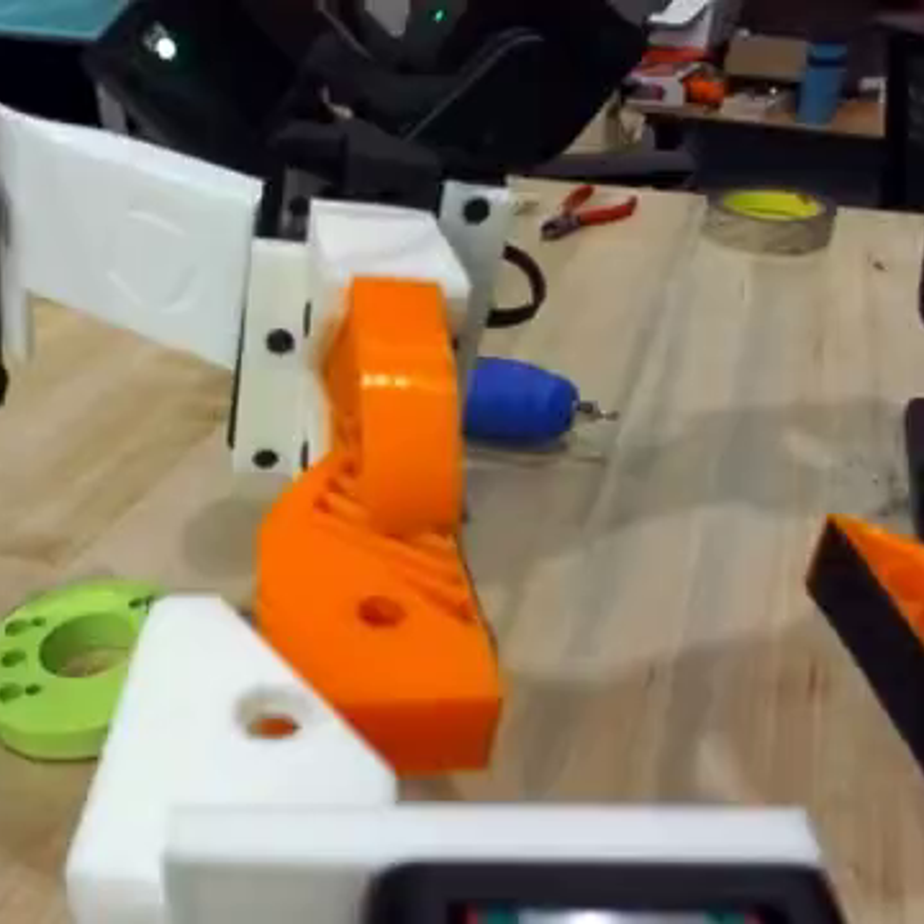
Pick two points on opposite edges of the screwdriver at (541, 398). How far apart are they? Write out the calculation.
True span ≈ 4.1 cm
Endpoints: (534, 444), (546, 370)
Span in pixels = √((546 − 534)² + (444 − 370)²) = 75 px
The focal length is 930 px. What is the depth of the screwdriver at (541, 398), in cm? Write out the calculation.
Distance = focal length × true span ÷ span in pixels = 930 × 4.1 ÷ 75 = 50.8 cm
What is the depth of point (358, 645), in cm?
15.2
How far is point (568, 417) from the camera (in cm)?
51.5
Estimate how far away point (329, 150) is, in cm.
24.0
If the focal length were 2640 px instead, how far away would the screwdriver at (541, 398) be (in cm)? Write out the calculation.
Distance = focal length × true span ÷ span in pixels = 2640 × 4.1 ÷ 75 = 144.3 cm
